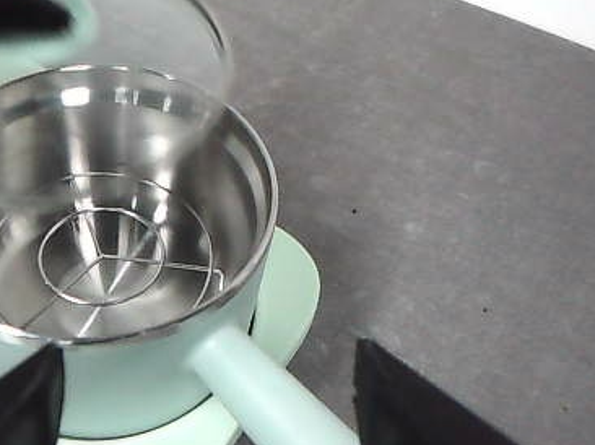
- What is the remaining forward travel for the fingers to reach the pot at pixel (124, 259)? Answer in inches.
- 9.0 inches
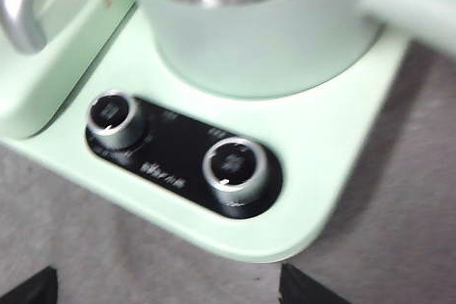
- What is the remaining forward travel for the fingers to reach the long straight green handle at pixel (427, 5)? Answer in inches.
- 4.3 inches
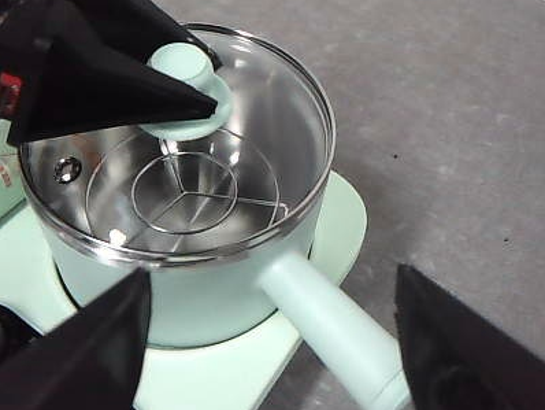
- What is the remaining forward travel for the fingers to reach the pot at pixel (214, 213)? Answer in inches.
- 8.1 inches
